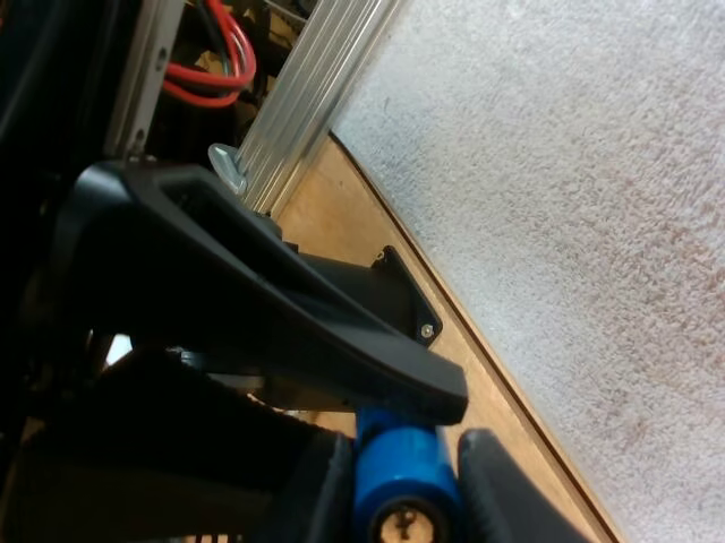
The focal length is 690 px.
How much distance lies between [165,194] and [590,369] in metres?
0.25

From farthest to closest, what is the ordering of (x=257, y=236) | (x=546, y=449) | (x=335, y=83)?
(x=335, y=83) > (x=546, y=449) > (x=257, y=236)

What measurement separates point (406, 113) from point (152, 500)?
37.5 centimetres

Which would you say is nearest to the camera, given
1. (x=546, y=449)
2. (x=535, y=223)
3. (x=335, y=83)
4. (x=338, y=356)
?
(x=338, y=356)

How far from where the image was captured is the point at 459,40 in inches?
17.30

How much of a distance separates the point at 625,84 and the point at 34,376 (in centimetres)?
30.4

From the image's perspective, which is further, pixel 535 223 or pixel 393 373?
pixel 535 223

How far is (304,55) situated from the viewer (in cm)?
54.8

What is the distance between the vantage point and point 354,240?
0.49 meters

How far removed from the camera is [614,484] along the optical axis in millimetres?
313

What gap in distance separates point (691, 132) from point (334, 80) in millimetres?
285

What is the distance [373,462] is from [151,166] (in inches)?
3.15

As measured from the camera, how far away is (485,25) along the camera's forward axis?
1.388 ft

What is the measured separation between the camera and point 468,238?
405 mm

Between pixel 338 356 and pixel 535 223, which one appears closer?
pixel 338 356

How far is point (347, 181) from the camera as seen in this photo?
20.03 inches

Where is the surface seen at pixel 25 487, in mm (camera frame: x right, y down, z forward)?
(-64, 38, 128)

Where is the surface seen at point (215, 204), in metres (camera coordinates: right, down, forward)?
(-0.035, -0.018, 0.157)

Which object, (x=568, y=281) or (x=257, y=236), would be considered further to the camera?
(x=568, y=281)

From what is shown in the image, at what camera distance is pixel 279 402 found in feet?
1.33

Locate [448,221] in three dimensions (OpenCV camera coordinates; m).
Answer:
(0.047, -0.038, 0.421)

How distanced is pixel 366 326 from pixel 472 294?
0.842 ft

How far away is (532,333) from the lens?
1.179ft
